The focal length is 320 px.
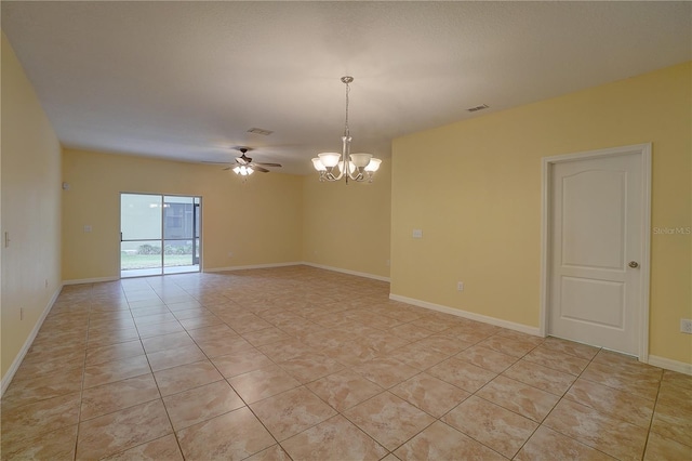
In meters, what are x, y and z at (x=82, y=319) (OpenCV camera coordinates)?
(-3.44, 1.16, 4.15)

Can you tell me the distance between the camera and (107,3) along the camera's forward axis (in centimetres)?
206

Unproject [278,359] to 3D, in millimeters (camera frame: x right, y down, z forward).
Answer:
(-643, 1229, 3025)

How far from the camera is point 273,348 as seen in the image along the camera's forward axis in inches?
129

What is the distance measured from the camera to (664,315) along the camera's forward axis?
289cm

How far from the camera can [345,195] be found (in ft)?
27.1

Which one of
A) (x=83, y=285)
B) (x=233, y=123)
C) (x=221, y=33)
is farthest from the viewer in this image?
(x=83, y=285)

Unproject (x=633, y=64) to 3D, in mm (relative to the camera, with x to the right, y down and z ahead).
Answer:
(2505, -1448, 2775)

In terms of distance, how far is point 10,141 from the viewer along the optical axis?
261cm

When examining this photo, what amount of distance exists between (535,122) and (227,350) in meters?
4.21

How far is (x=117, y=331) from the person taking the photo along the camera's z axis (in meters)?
3.74

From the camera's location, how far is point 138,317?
4.30m

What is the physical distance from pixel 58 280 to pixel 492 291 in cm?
731

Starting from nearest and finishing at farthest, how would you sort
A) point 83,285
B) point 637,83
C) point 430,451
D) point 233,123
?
1. point 430,451
2. point 637,83
3. point 233,123
4. point 83,285

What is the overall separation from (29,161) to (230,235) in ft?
17.1

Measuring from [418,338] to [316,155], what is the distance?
4302mm

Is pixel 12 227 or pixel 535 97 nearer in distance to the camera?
pixel 12 227

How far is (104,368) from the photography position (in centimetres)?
282

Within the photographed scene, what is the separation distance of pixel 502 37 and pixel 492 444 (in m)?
2.79

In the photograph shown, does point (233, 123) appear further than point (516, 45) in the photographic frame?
Yes

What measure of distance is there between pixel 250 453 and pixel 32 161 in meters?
3.87

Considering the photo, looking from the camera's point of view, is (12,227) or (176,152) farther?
(176,152)

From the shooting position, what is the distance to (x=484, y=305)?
418cm
